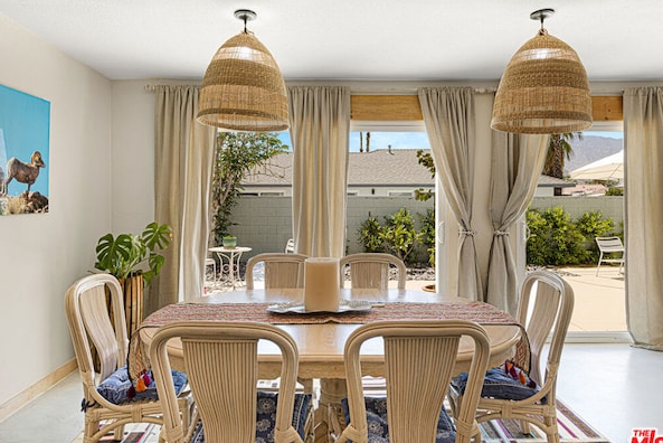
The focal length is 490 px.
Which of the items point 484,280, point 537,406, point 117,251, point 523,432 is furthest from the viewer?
point 484,280

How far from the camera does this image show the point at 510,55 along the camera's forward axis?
12.4ft

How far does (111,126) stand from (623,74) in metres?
4.54

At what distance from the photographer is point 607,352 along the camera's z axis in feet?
14.0

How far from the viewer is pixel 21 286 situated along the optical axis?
3136mm

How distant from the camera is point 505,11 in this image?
2931mm

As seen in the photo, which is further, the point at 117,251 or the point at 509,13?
the point at 117,251

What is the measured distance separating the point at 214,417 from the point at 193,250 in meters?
3.00

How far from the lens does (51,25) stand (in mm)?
3101

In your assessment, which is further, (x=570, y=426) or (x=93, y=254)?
(x=93, y=254)

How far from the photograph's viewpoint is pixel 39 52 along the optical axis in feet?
10.9

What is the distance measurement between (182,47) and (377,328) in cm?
296

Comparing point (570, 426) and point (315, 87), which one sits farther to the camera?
point (315, 87)

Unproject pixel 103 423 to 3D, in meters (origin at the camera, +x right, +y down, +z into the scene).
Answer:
(-1.34, 1.19, 2.84)

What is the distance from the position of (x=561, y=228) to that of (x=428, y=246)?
132cm

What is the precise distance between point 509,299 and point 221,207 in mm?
2743

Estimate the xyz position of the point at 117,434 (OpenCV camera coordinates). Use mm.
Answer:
(-1152, 1149, 2609)

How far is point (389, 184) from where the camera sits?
464 centimetres

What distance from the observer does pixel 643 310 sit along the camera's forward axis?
4.42 m

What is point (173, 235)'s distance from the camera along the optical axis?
428cm

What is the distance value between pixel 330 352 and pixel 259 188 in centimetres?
306

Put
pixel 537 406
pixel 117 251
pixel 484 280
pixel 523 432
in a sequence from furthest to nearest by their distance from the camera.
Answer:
pixel 484 280, pixel 117 251, pixel 523 432, pixel 537 406

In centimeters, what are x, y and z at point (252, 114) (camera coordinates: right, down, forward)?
(-36, -48, 221)
